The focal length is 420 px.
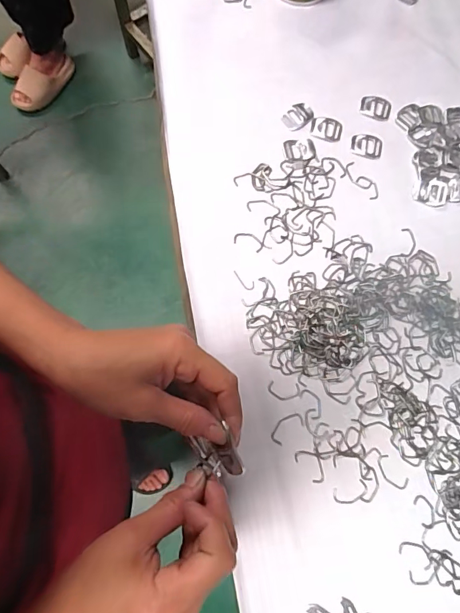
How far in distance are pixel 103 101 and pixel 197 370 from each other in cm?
144.0

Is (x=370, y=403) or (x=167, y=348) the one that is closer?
(x=167, y=348)

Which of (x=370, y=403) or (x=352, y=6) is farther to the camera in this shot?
(x=352, y=6)

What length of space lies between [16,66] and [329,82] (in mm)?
1294

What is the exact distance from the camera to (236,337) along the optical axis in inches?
17.85

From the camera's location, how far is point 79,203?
1349 mm

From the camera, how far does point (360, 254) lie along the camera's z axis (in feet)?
1.556

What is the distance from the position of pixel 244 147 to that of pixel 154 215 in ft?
2.670

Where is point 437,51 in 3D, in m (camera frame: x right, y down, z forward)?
(0.279, -0.341, 0.545)

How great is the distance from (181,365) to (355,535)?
11.23 inches

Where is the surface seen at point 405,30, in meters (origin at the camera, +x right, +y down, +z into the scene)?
(0.239, -0.375, 0.554)

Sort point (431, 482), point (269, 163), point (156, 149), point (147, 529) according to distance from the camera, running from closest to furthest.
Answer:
point (147, 529) < point (431, 482) < point (269, 163) < point (156, 149)

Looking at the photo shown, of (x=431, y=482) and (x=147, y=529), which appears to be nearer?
(x=147, y=529)

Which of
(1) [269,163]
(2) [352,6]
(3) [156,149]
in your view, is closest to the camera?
(1) [269,163]

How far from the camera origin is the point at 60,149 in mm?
1393

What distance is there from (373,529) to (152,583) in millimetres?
269

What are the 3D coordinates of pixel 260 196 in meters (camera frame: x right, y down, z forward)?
(0.038, -0.130, 0.494)

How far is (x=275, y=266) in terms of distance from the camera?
47.3 centimetres

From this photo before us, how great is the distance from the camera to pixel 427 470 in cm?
41.8

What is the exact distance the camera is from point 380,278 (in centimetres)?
46.6

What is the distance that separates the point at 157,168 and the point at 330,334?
107.3cm

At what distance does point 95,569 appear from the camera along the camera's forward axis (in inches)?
9.42

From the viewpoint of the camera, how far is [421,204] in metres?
0.492
